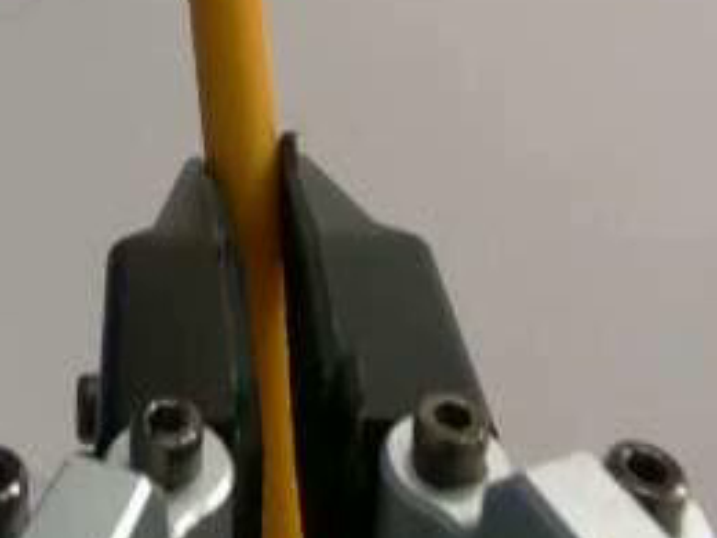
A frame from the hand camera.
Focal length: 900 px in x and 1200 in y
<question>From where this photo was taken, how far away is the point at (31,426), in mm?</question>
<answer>528 millimetres</answer>
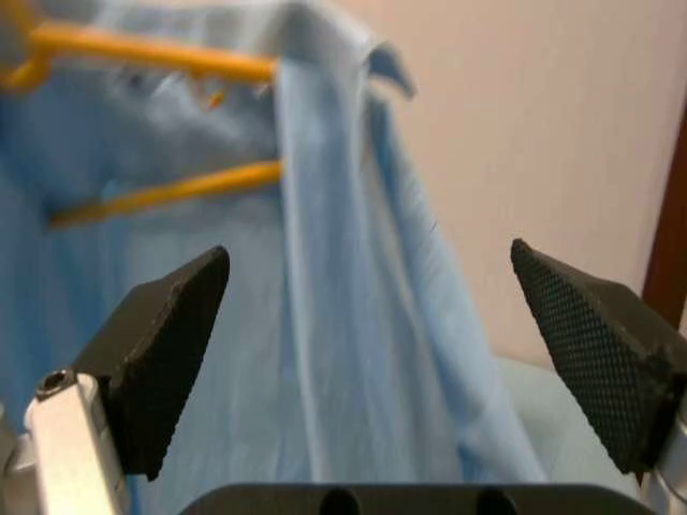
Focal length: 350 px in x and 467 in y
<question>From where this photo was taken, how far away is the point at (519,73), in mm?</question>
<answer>571 millimetres</answer>
